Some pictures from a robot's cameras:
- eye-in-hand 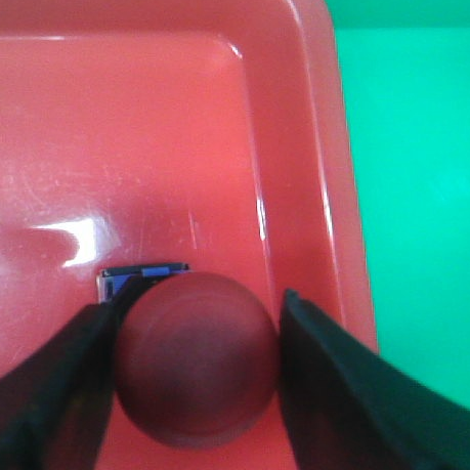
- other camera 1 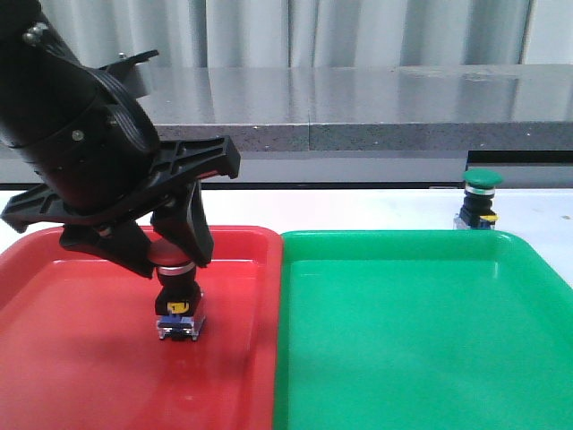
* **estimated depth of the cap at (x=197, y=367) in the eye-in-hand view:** 11 centimetres
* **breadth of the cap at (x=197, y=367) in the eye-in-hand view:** 4 centimetres
